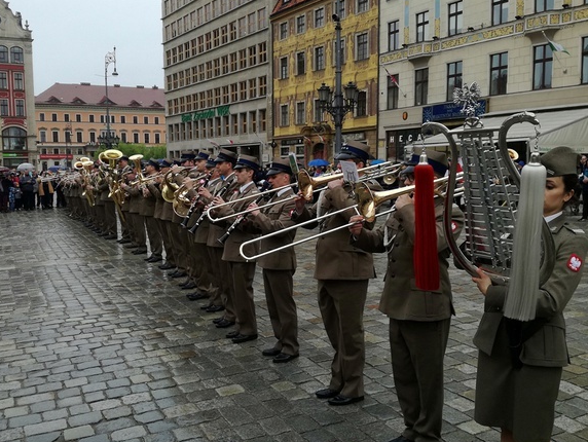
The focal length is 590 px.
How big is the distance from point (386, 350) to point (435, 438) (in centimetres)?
233

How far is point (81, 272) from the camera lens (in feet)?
36.8

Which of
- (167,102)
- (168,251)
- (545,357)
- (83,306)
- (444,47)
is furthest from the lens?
(167,102)

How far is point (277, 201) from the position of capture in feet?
20.1

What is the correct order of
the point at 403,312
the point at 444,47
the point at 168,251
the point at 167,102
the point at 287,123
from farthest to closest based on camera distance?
the point at 167,102 → the point at 287,123 → the point at 444,47 → the point at 168,251 → the point at 403,312

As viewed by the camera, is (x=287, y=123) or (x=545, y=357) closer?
(x=545, y=357)

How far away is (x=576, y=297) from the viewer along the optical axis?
833 cm

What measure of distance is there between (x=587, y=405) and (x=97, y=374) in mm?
4346

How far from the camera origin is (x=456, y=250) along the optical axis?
298 cm

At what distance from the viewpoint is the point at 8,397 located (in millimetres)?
5119

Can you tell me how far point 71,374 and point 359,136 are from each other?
32.1m

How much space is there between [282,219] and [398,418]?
2291 mm

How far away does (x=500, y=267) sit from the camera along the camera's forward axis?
9.51ft

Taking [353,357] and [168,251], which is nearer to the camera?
[353,357]

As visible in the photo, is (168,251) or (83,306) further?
(168,251)

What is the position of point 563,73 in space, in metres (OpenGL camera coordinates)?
(11.07, 6.06, -24.80)

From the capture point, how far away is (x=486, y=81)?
2812 centimetres

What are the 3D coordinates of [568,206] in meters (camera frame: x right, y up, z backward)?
(1.35, 0.07, -2.97)

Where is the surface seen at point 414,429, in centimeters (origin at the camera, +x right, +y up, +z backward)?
(82, -142, -405)

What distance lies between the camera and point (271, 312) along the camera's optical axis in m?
6.32

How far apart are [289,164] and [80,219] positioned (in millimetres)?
18408

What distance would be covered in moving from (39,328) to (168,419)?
3499mm

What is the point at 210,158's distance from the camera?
9163 millimetres
